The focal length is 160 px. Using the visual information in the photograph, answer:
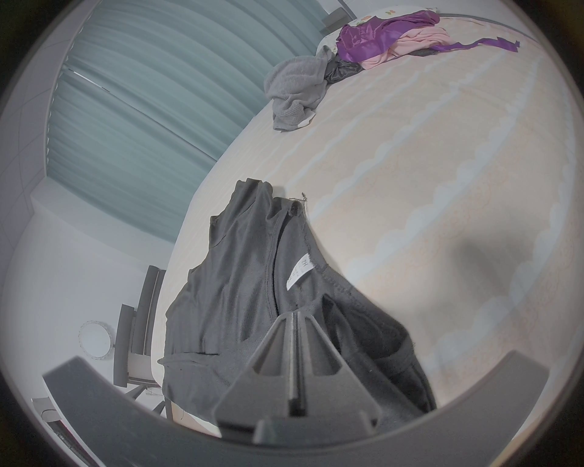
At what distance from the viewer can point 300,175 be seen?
0.693 ft

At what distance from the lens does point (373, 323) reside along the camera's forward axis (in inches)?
3.24

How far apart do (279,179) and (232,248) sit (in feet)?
0.437

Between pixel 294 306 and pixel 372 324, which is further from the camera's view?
pixel 294 306

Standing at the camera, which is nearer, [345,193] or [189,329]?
[345,193]

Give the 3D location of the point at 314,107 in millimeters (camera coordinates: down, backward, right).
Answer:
(-281, -292, 51)

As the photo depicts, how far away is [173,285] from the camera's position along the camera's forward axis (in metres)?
0.519

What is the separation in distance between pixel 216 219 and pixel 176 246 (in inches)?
27.83

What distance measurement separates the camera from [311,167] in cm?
20.1

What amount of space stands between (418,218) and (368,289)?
62 millimetres

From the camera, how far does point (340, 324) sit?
93mm

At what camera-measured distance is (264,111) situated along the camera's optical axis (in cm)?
77.8

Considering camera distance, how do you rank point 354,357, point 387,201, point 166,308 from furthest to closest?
point 166,308 → point 387,201 → point 354,357

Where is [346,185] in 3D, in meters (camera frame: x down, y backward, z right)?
(-0.049, -0.150, 0.056)

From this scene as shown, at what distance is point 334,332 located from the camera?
93 mm

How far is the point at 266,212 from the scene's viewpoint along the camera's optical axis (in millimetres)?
199

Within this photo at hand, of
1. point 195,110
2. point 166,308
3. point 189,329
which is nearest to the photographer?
point 189,329

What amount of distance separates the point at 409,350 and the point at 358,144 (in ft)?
0.641

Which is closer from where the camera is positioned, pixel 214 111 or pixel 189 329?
pixel 189 329

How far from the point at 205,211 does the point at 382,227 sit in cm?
59.3

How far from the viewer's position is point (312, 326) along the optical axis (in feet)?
0.246

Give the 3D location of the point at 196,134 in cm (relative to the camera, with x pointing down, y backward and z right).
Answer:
(-90.3, -115.9, -87.1)

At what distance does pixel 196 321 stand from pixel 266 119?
74.2 centimetres
